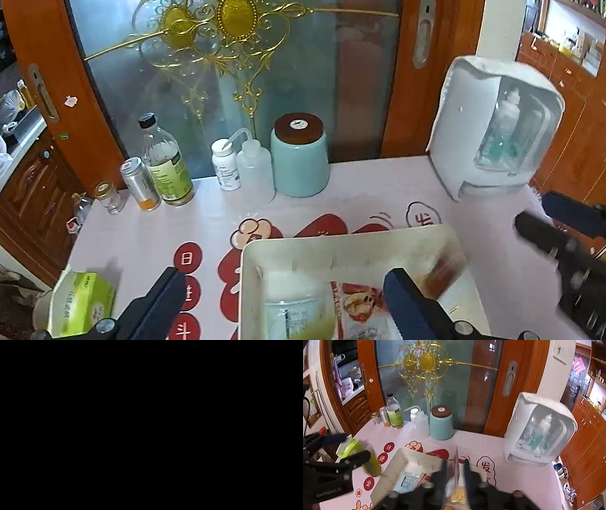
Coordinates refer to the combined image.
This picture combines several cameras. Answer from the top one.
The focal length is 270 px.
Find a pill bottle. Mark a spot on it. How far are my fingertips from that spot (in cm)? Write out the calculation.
Where the fingertips would meet: at (280, 268), depth ≈ 13.1 cm
Pill bottle: at (225, 164), depth ≈ 49.2 cm
Forward = object depth − fingertip depth = 49.2 − 13.1 = 36.1 cm
Right of the fingertips ≈ -10.4 cm
Down from the fingertips ≈ -9.9 cm
Distance = √(forward² + right² + down²) = √(36.1² + (-10.4)² + (-9.9)²) = 38.9 cm
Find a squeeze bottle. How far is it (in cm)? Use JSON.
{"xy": [255, 169], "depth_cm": 45.5}
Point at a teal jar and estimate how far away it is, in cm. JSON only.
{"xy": [299, 156], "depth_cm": 44.7}
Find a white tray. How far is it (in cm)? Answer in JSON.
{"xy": [249, 295], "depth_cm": 33.8}
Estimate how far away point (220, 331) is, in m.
0.355
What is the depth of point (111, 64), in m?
0.387
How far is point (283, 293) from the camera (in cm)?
38.9
